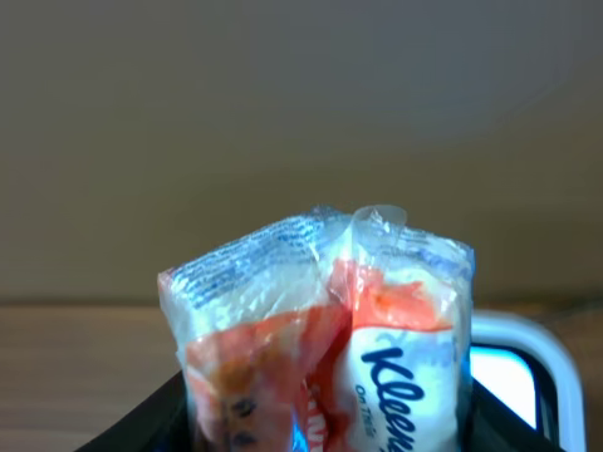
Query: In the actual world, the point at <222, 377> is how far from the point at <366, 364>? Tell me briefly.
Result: That's roughly 0.023 m.
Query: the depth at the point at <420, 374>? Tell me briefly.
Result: Roughly 0.064 m from the viewpoint.
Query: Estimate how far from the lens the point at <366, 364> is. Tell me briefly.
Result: The camera is 0.067 m from the point at <366, 364>.
